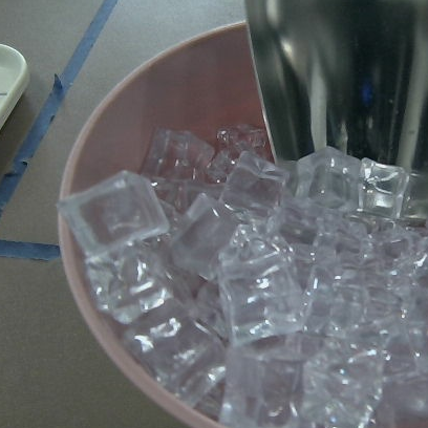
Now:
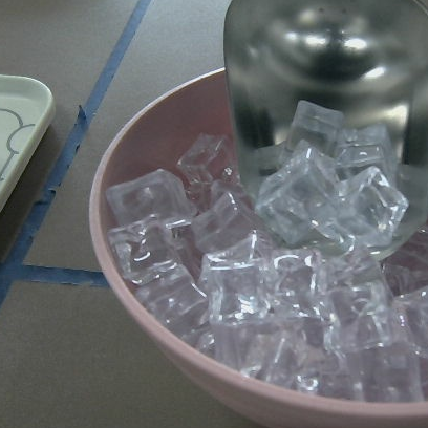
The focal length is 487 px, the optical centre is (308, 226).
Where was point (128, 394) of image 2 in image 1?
[99, 375]
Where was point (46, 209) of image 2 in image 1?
[17, 181]
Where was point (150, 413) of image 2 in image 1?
[122, 395]
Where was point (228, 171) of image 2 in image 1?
moved
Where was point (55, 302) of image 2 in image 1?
[23, 278]
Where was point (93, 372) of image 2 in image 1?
[62, 352]
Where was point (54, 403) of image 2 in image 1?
[19, 383]
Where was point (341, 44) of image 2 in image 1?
moved
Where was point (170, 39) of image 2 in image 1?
[153, 9]
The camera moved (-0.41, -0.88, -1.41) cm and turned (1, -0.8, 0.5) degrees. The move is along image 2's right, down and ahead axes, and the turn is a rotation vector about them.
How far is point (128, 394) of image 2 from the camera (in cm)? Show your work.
In image 1: (99, 375)
Lens distortion: small
Without the rotation = (99, 375) rotated by (-1, 0.8, -0.5) degrees = (107, 385)
Parallax in x = 107 - 128 = -21 px
Pixels from centre = 107 - 308 = -201 px
Depth = (focal length * move right - pixels from centre * move ahead) / parallax = (487 * (-0.41) - (-201) * (-1.41)) / (-21) = (-199.67 - 283.41) / (-21) = -483.08 / (-21) = 23.0 cm
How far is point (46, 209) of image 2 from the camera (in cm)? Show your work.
In image 1: (17, 181)
Lens distortion: small
Without the rotation = (17, 181) rotated by (-1, 0.8, -0.5) degrees = (26, 192)
Parallax in x = 26 - 46 = -20 px
Pixels from centre = 26 - 308 = -282 px
Depth = (focal length * move right - pixels from centre * move ahead) / parallax = (487 * (-0.41) - (-282) * (-1.41)) / (-20) = (-199.67 - 397.62) / (-20) = -597.29 / (-20) = 29.9 cm
